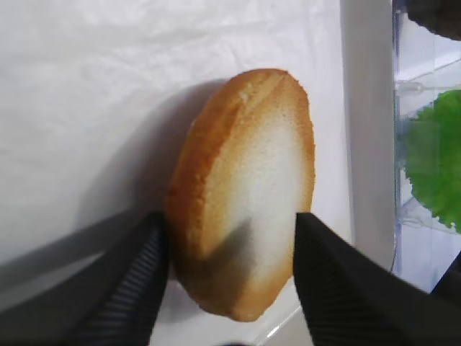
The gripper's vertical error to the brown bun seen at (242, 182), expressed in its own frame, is 0.7 in up.
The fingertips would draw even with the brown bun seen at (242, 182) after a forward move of 0.3 in.
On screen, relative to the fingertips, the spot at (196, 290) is lower.
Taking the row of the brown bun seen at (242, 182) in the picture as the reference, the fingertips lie below it.
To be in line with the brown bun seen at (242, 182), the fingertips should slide 0.1 in to the right.
